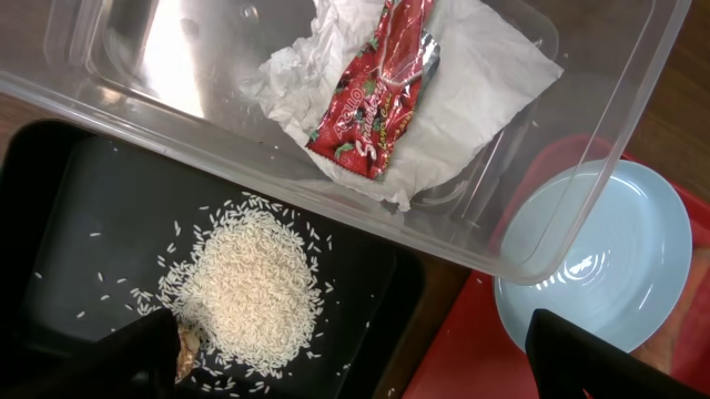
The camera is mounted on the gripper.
1. Q: how far are the fingertips from the wrapper paper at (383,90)?
Options: 151.7 cm | 36.3 cm | 74.2 cm | 17.8 cm
17.8 cm
2. fingertips to the black tray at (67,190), forward component along the tool axis only?
Options: 29.0 cm | 4.3 cm | 8.2 cm | 15.4 cm
15.4 cm
3. left/right distance from the fingertips to the black tray
Options: right 20.0 cm | left 20.0 cm
left 20.0 cm
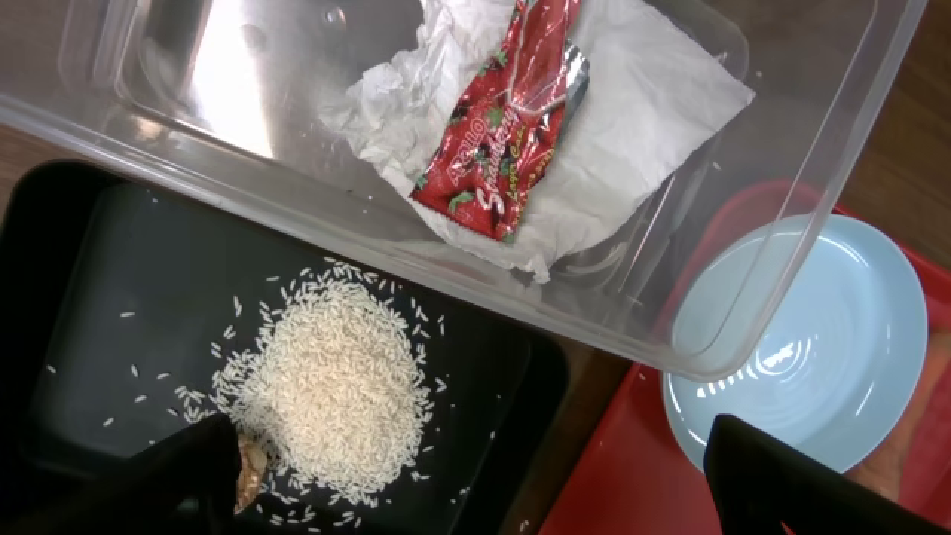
4. Q: how far are the fingertips from the black tray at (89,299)?
Options: 80.2 cm | 25.6 cm | 45.3 cm
25.6 cm
5. fingertips to the plate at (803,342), forward component along the tool axis only?
Options: 11.1 cm | 6.3 cm | 19.6 cm
19.6 cm
6. left/right distance from the fingertips to the rice
Options: left 8.1 cm | right 8.1 cm
left 8.1 cm
